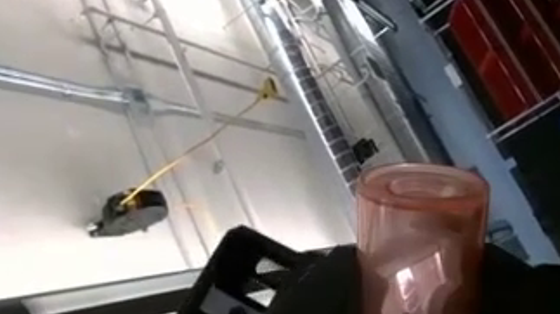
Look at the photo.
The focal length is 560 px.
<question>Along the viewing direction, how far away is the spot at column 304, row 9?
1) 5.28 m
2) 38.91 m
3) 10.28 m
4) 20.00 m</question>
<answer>1) 5.28 m</answer>
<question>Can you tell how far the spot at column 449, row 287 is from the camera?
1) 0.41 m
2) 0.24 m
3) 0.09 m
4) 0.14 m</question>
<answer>3) 0.09 m</answer>
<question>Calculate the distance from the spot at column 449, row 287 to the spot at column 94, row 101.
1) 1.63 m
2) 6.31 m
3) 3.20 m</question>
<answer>3) 3.20 m</answer>
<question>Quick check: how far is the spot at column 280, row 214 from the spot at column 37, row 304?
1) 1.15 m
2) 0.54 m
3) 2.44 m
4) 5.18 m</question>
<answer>3) 2.44 m</answer>
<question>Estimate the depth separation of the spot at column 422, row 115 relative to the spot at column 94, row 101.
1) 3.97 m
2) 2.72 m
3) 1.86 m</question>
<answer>3) 1.86 m</answer>
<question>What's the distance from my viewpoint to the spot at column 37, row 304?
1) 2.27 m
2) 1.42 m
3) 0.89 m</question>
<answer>2) 1.42 m</answer>
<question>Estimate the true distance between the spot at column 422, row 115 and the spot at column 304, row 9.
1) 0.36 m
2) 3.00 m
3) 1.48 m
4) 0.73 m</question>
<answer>3) 1.48 m</answer>
